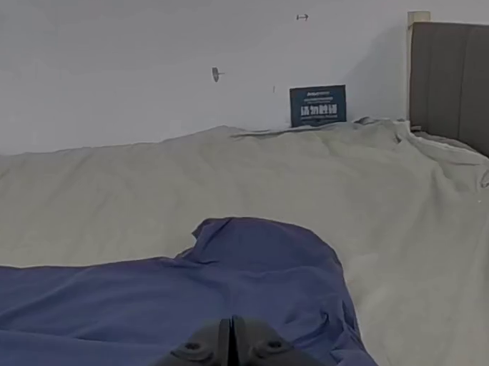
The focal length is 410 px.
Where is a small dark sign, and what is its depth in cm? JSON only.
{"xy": [312, 105], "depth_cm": 124.2}
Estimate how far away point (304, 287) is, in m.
0.461
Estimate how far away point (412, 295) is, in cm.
43.5
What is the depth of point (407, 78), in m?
1.193
